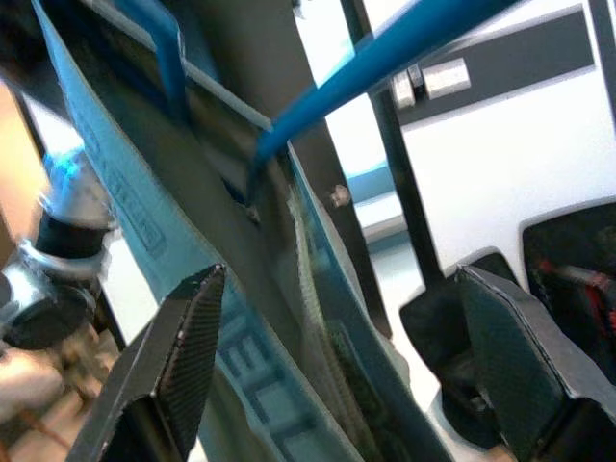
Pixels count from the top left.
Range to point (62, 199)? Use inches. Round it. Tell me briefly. The z-distance from the camera to point (62, 199) is 13 in.
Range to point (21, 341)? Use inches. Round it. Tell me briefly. The z-distance from the camera to point (21, 341) is 14 in.
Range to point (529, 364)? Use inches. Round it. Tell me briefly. The z-distance from the camera to point (529, 364) is 3 in.
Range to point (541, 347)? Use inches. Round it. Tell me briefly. The z-distance from the camera to point (541, 347) is 3 in.
